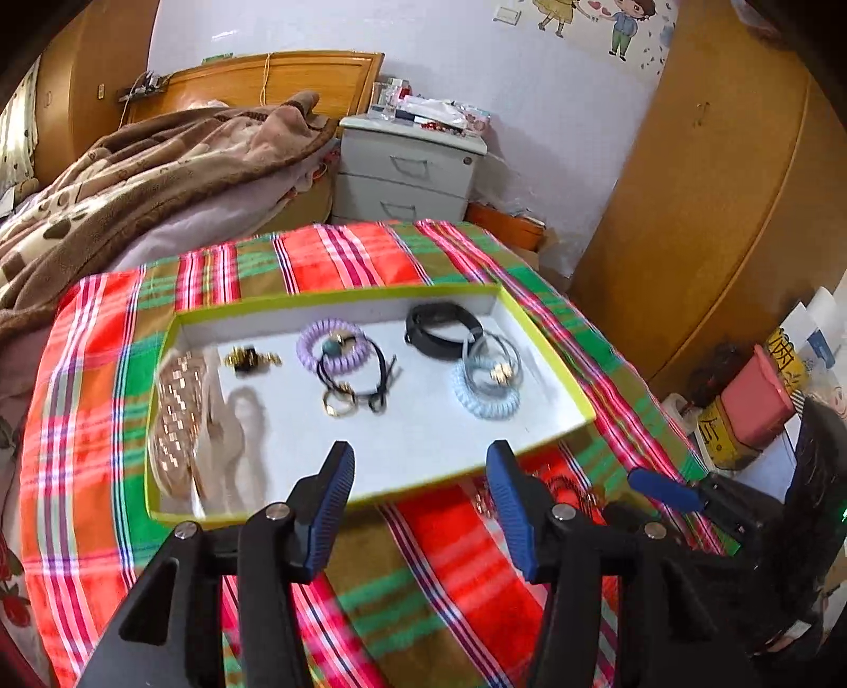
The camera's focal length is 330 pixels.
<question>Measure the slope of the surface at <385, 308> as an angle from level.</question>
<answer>74 deg.</answer>
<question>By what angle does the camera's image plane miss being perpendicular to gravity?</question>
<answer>46 deg.</answer>
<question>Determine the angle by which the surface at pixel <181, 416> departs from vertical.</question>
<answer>88 deg.</answer>
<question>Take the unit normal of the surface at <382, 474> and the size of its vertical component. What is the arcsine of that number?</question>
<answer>89 deg.</answer>
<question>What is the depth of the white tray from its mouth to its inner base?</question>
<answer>3cm.</answer>
